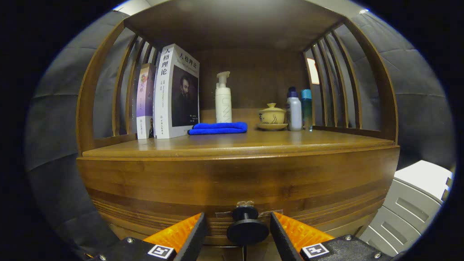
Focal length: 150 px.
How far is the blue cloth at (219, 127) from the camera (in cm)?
36.7
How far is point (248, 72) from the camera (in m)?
0.46
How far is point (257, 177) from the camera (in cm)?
13.4
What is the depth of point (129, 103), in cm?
27.1
